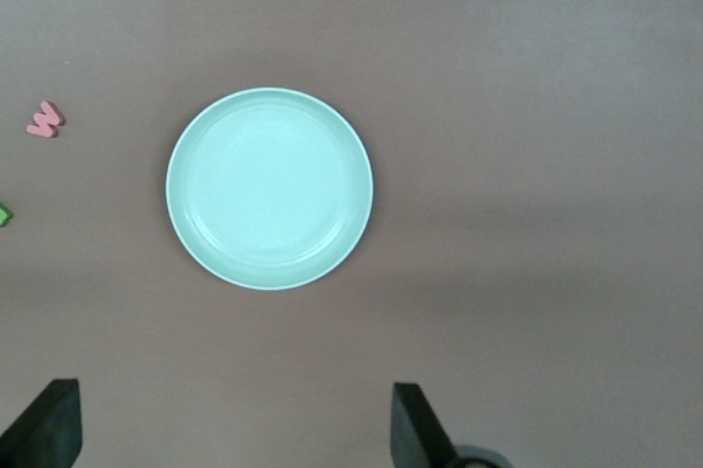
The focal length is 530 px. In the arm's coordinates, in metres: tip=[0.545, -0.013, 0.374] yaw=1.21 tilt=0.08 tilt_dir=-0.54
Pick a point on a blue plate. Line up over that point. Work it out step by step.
Blue plate: at (270, 173)
Where the gripper would land: (266, 191)
Gap right in the image ≈ 0.004 m
Gap up in the image ≈ 0.018 m
Image right, in the arm's axes = (cos(yaw), sin(yaw)) = (cos(1.21), sin(1.21)) = (0.353, 0.936)
Image up, in the arm's axes = (-sin(yaw), cos(yaw)) = (-0.936, 0.353)
Move = gap right × image right + gap up × image up = 0.004 × (0.353, 0.936) + 0.018 × (-0.936, 0.353) = (-0.015, 0.010) m
Target = tip + move = (0.545, -0.013) + (-0.015, 0.010) = (0.530, -0.003) m
Distance to move = √((-0.015)² + 0.010²) = 0.018 m
Lined up before the move (within 0.02 m)? 0.018 < 0.02, so yes
